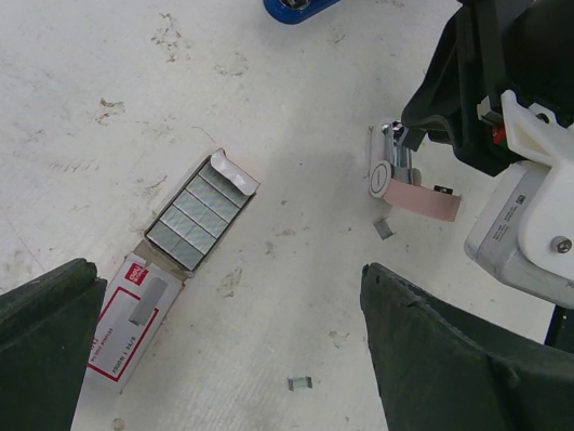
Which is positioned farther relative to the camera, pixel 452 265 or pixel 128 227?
pixel 452 265

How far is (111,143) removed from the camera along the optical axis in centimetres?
28.4

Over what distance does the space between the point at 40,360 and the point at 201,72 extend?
0.832 feet

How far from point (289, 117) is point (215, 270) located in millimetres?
122

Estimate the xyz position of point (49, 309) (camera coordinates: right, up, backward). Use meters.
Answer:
(-0.056, -0.022, -0.105)

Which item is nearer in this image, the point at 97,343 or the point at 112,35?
the point at 97,343

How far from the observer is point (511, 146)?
0.576ft

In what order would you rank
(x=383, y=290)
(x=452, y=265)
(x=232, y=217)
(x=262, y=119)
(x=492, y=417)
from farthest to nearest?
(x=452, y=265) > (x=262, y=119) > (x=232, y=217) > (x=383, y=290) > (x=492, y=417)

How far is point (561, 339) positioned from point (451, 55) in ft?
0.792

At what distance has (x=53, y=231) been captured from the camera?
259 mm

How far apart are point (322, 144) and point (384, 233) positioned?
76 millimetres

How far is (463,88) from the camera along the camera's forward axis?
22.4 centimetres

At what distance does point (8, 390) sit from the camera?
8.8 centimetres

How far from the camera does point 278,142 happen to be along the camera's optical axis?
326 millimetres

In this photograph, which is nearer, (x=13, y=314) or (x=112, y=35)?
(x=13, y=314)

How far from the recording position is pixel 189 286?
0.280 metres

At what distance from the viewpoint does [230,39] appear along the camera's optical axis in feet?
1.092

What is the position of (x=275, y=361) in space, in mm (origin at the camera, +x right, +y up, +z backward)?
(-8, -89, -287)

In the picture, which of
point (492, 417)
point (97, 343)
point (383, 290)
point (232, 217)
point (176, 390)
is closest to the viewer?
point (492, 417)

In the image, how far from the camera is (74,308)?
0.120 meters

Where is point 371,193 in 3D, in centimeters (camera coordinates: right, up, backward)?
(5.9, 1.6, -34.0)

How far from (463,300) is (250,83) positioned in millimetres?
217

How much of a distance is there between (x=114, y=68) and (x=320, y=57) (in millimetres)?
152
